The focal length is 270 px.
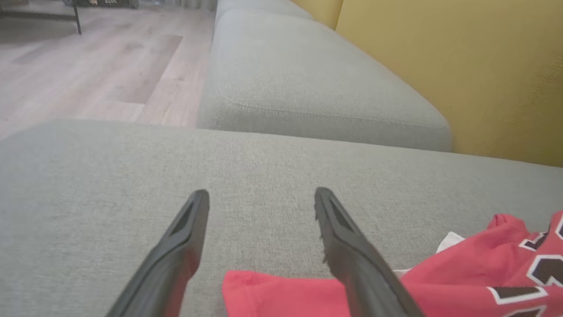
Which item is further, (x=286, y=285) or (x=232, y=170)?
(x=232, y=170)

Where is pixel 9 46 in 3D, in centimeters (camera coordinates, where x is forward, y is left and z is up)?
(133.5, 148.6, 61.9)

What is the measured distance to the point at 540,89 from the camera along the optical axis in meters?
0.539

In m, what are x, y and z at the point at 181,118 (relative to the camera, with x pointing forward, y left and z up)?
(1.072, 0.405, 0.161)

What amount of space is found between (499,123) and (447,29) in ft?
0.999

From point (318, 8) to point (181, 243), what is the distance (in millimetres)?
1900

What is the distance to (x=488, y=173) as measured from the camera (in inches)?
14.65

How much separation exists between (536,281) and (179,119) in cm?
108.1

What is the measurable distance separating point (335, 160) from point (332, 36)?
3.014 ft

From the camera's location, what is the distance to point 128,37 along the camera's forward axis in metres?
1.816

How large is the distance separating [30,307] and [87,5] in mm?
3170

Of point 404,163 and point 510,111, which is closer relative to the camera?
point 404,163

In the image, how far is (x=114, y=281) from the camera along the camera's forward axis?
6.16 inches

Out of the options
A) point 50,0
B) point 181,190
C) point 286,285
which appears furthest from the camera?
point 50,0

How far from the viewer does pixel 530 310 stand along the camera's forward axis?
14.3 cm

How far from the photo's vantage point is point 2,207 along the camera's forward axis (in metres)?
0.187

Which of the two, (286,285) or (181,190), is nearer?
(286,285)

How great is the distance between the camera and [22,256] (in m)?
0.158

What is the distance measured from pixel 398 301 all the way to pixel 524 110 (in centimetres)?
69.5

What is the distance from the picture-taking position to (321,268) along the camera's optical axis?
19.2cm

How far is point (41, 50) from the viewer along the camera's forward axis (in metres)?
1.368

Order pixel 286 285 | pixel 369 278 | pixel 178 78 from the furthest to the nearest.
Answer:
pixel 178 78, pixel 286 285, pixel 369 278

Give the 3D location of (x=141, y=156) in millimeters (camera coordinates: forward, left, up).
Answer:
(267, 143, 2)
